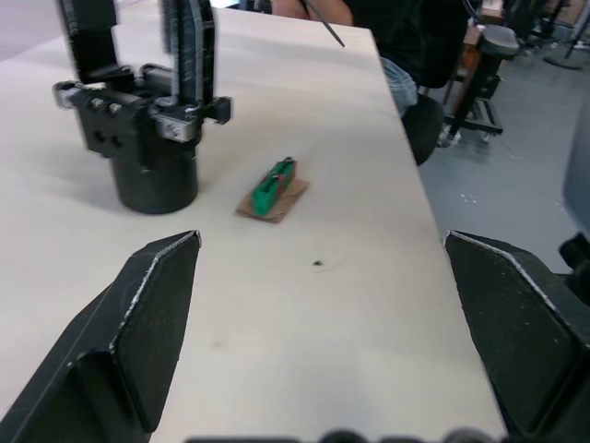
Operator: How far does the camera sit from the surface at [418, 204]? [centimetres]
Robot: 24.3
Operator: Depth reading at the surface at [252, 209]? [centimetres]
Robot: 21.6
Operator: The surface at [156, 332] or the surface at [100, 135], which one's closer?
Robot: surface at [156, 332]
